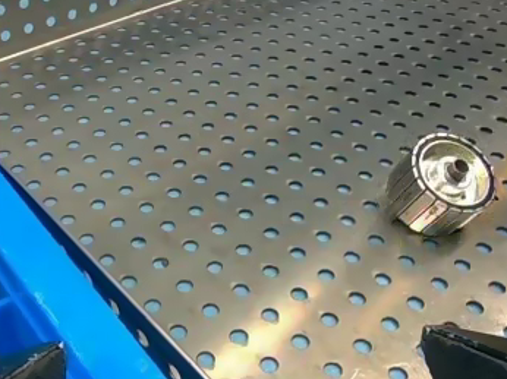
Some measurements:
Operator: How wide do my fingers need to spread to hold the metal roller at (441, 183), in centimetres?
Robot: about 4.5 cm
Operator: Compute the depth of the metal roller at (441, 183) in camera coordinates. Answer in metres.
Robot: about 0.242 m
